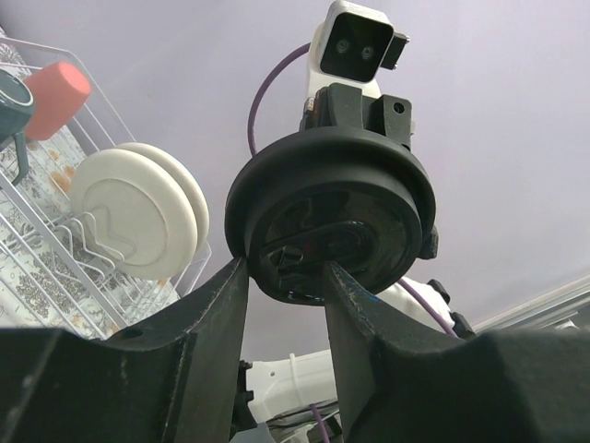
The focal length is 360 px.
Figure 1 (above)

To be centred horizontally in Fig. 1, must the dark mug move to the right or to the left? Right.
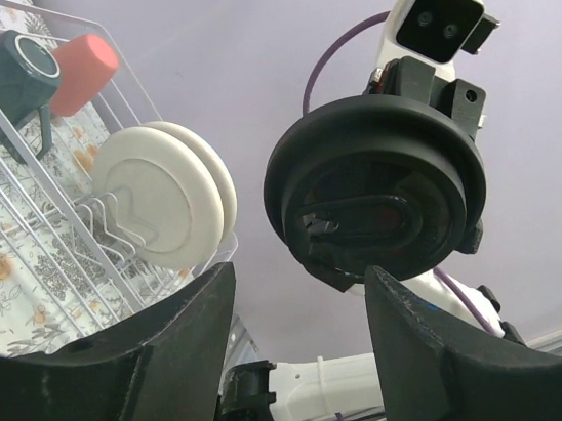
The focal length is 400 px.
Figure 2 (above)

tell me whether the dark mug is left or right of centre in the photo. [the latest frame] Left.
